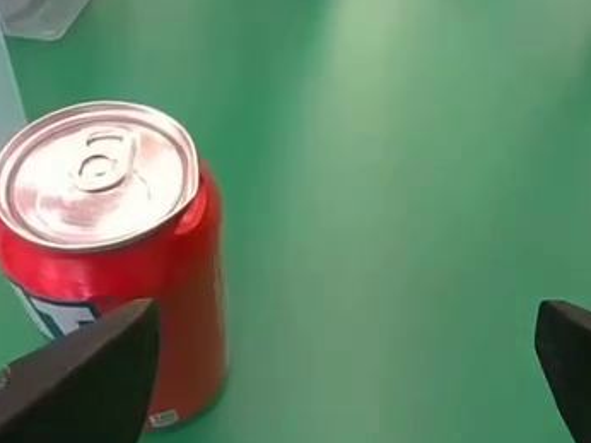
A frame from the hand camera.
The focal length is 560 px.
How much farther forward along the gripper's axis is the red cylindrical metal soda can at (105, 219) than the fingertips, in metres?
around 0.031 m
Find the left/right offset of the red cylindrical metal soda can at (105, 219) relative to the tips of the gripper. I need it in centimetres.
5.8 cm left
